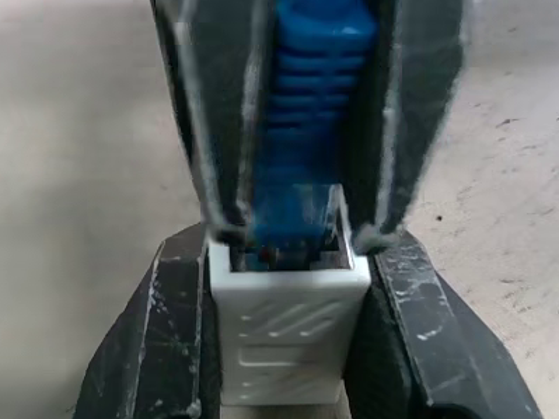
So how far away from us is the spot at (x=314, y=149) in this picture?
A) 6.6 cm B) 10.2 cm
A
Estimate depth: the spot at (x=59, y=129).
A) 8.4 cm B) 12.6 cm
B
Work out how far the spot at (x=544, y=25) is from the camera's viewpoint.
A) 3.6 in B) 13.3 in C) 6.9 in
C
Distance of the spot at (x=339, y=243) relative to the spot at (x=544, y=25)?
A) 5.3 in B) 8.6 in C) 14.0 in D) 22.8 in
A
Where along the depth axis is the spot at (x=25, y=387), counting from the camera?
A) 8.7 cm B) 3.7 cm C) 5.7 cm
A
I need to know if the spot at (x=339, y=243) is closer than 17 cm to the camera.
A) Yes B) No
A
